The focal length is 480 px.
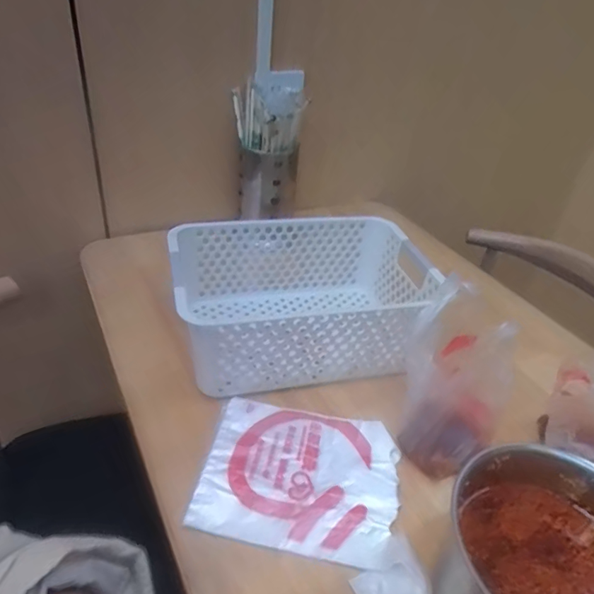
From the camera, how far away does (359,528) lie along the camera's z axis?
42.1 centimetres

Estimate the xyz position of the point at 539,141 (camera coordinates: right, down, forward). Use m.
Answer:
(0.556, -0.355, 1.102)

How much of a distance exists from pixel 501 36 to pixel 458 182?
0.922ft

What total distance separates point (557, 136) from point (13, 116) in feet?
3.896

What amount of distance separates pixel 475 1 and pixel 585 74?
380mm

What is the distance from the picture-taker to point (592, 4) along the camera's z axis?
0.971 meters

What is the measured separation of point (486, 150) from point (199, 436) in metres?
0.866

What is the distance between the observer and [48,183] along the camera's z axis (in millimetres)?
383

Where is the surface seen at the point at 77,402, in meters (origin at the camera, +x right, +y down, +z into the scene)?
(-0.376, 0.180, 0.825)

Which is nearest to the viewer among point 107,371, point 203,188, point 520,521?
point 520,521

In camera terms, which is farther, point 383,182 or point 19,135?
point 383,182

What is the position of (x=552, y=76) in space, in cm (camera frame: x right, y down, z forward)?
(53.6, -46.2, 101.0)

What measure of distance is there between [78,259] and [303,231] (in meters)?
0.309

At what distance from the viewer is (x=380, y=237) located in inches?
26.62

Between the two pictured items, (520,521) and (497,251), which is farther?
(497,251)

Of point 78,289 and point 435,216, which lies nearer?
point 78,289

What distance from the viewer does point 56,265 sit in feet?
2.141

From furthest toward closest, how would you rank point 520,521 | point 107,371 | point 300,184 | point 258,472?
1. point 300,184
2. point 107,371
3. point 258,472
4. point 520,521

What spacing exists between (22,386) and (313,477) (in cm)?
54.9

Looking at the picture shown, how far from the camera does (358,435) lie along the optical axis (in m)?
0.501

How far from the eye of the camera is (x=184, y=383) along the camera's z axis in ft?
1.819

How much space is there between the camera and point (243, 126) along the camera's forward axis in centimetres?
74.3

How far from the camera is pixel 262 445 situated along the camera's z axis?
0.483 meters
